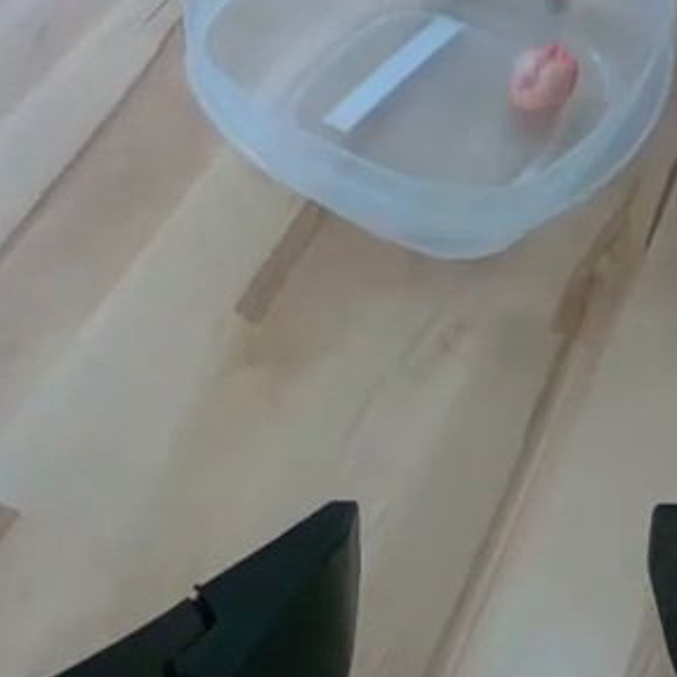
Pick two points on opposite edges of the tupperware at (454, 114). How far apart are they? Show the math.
Actual size ~ 16.2 cm
Edge pixels: (208, 114), (659, 114)
Apparent size = 659 - 208 = 451 px
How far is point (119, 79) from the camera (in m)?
0.323
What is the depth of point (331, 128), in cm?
31.4
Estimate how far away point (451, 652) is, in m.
0.235
